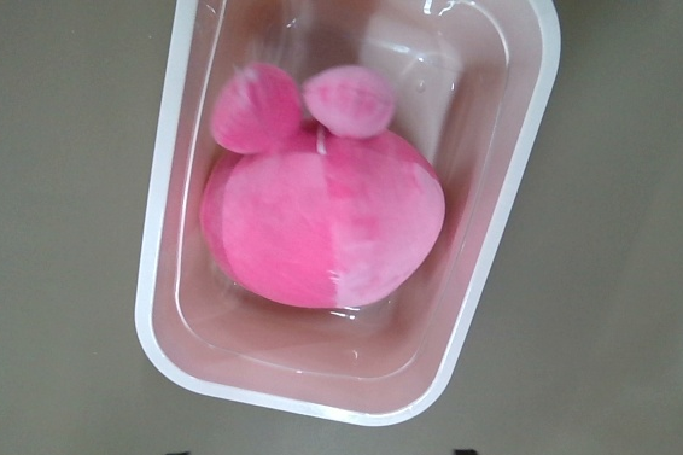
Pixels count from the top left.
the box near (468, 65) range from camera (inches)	16
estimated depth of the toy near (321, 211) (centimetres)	29
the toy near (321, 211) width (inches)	7
